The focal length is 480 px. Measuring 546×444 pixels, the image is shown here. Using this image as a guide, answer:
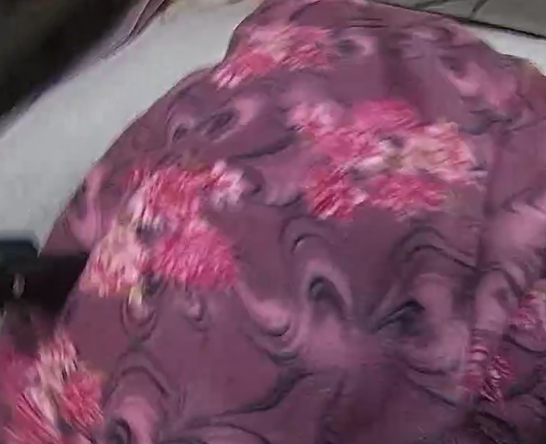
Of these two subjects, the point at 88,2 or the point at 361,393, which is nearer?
the point at 361,393

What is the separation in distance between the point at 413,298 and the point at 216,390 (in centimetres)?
6.3

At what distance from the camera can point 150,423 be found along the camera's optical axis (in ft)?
0.434

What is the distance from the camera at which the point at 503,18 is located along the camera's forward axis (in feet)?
1.058

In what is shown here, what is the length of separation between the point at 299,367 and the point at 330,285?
0.088ft

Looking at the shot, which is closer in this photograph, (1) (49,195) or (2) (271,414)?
(2) (271,414)

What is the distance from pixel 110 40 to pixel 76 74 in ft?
0.220

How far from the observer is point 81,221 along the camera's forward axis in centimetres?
19.9

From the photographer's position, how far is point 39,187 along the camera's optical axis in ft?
1.309

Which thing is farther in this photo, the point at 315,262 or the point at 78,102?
the point at 78,102

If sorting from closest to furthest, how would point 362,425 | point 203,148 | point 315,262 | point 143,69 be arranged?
point 362,425 < point 315,262 < point 203,148 < point 143,69

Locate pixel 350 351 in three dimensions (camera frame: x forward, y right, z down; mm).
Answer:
(128, 21, 36)

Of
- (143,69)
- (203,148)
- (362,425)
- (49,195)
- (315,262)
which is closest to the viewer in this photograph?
(362,425)

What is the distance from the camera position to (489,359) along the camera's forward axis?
0.375 ft

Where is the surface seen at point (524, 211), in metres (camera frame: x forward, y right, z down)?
(0.143, 0.082, -0.006)

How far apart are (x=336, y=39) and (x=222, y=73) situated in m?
0.057

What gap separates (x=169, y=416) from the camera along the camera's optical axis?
132 mm

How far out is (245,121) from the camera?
19.6 centimetres

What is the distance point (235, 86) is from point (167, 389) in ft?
0.448

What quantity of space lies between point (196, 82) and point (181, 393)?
15.1 centimetres

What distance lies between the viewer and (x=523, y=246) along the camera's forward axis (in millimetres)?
134

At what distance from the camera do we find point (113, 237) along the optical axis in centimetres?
17.3

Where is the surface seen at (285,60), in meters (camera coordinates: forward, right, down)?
(0.221, 0.002, -0.078)
